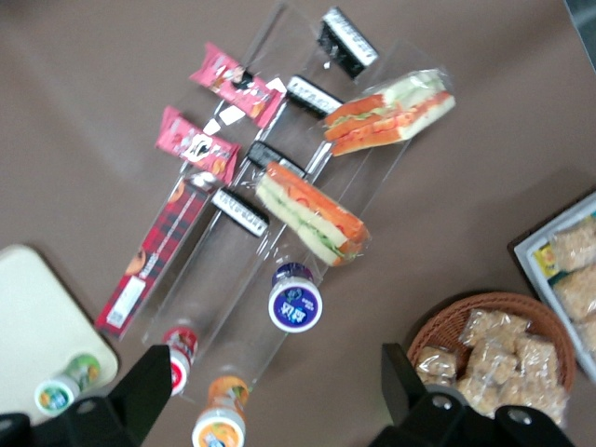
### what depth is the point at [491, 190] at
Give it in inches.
The distance between the lens and the point at [491, 190] is 23.5 in.

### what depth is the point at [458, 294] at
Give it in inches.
The distance between the lens and the point at [458, 294] is 24.6 in.

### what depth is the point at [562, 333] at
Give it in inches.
The distance between the lens and the point at [562, 333] is 23.0 in.

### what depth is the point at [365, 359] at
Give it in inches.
The distance between the lens and the point at [365, 359] is 25.0 in.

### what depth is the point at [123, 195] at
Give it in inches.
The distance between the lens and the point at [123, 195] is 22.1 in.

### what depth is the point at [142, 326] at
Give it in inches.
The distance between the lens and the point at [142, 326] is 23.6 in.

